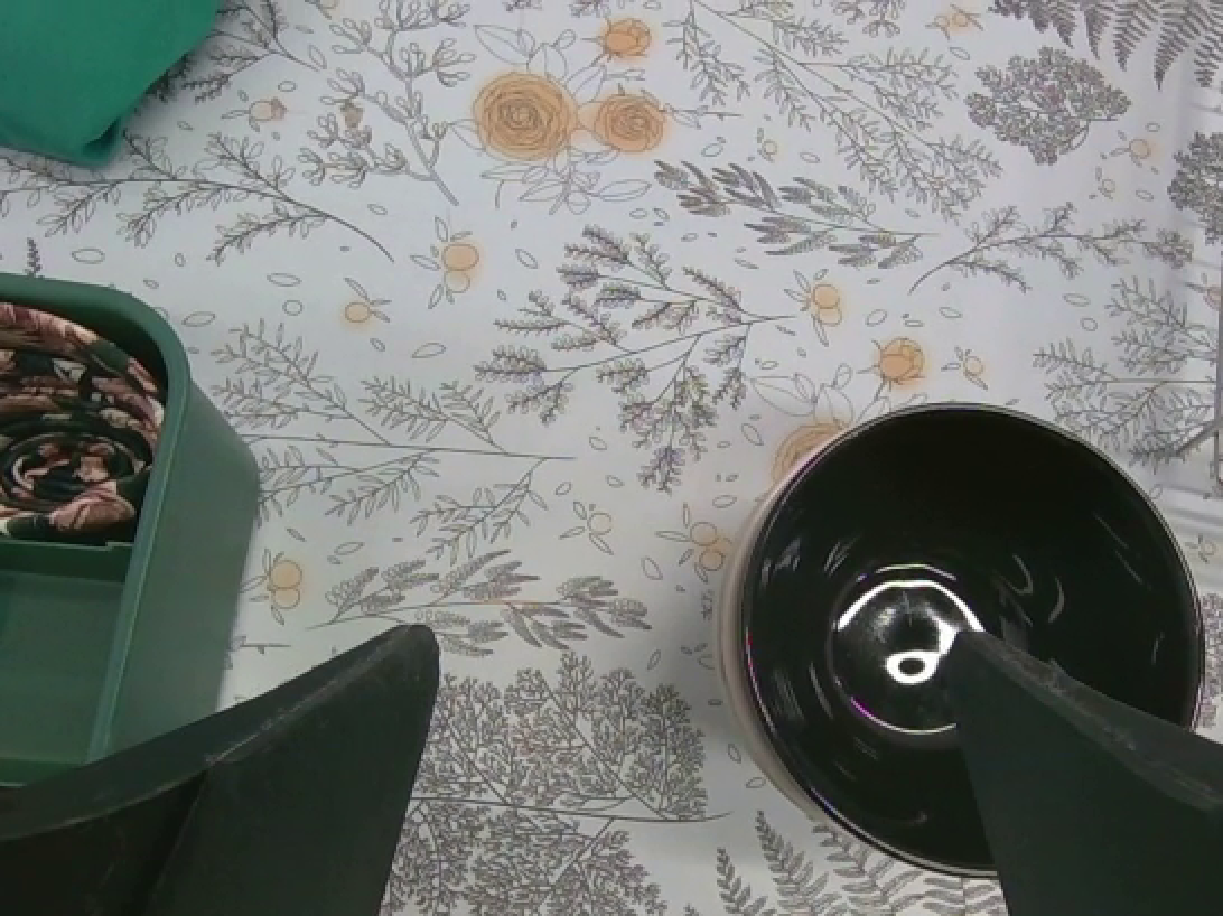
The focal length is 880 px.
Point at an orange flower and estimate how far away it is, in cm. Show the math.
Pixel: (525, 113)
Edges: (473, 117), (576, 117)
Size in the image = 576 - 473 = 103 px
True size ~ 4.0 cm
Distance from the camera = focal length * true size / size in the image = 880 * 4.0 / 103 = 34.2 cm
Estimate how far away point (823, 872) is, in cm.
29.5
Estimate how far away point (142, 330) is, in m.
0.22
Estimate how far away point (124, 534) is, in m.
0.23
